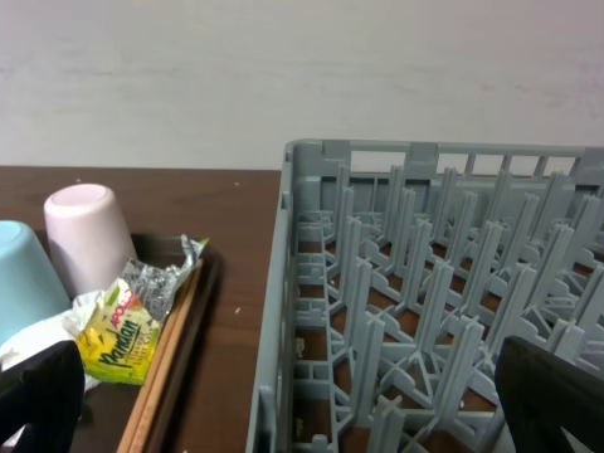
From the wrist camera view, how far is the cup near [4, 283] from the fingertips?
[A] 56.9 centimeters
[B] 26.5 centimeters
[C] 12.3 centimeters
[B] 26.5 centimeters
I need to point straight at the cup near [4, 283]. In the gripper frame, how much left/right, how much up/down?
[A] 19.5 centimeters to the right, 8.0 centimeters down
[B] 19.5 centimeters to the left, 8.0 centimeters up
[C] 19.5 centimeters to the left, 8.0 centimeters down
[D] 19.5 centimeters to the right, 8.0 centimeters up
[C] 19.5 centimeters to the left, 8.0 centimeters down
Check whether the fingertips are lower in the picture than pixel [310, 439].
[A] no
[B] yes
[A] no
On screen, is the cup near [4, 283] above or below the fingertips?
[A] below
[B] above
[B] above
